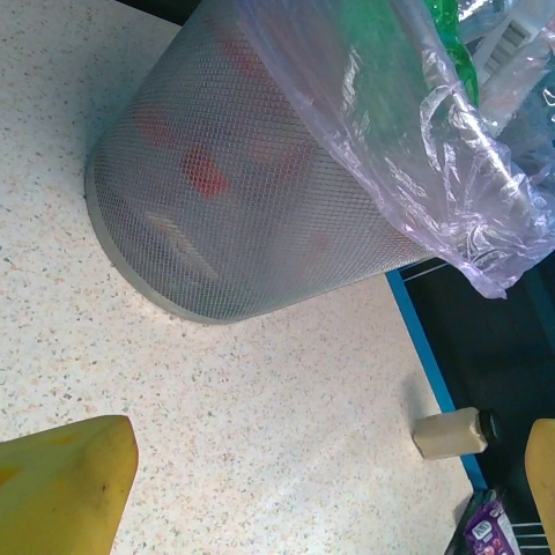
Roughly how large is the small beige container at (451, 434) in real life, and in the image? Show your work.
Physical span ≈ 11.0 cm
Opposite edges: (414, 443), (499, 424)
Span in pixels = √((499 − 414)² + (443 − 424)²) = 87 px
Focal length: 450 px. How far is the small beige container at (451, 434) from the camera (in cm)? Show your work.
Distance from the camera = focal length × physical span / span in pixels = 450 × 11.0 / 87 = 56.9 cm
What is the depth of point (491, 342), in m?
0.689
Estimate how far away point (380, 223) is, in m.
0.239
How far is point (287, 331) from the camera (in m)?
0.473
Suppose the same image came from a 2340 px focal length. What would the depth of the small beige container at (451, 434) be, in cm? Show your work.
Distance from the camera = focal length × physical span / span in pixels = 2340 × 11.0 / 87 = 295.9 cm
